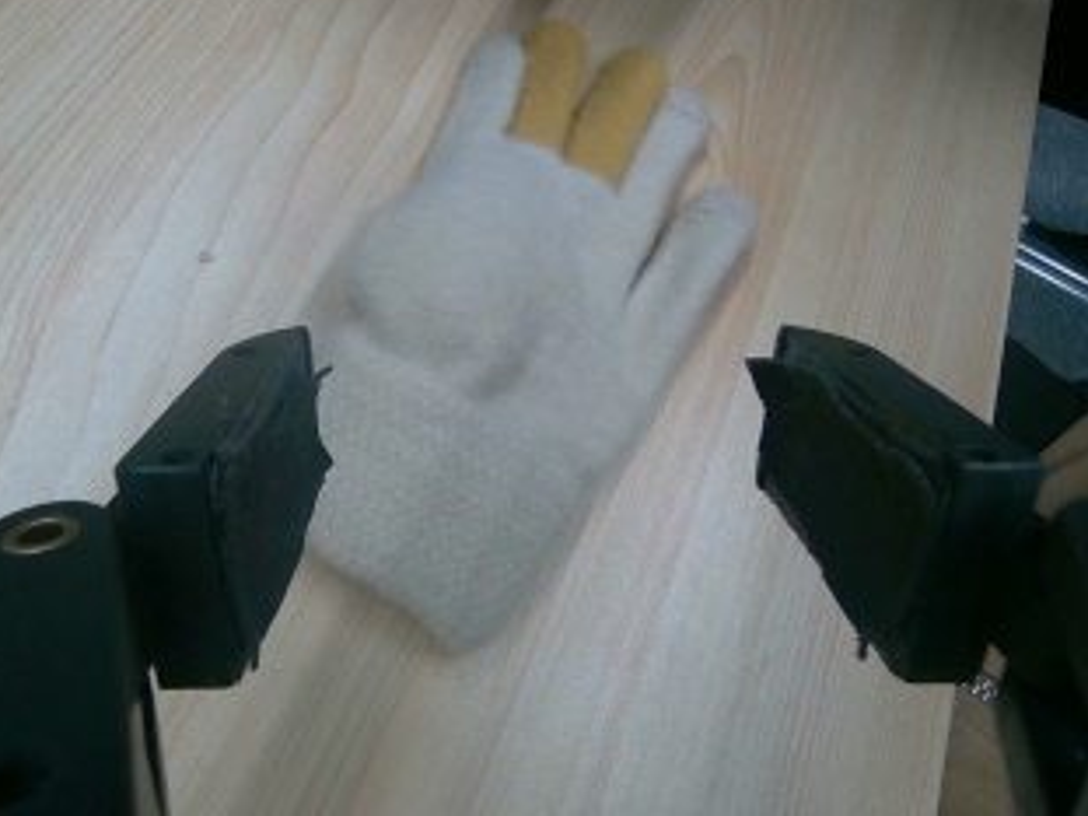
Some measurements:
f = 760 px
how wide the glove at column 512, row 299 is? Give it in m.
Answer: 0.091 m
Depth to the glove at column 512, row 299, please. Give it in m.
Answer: 0.191 m
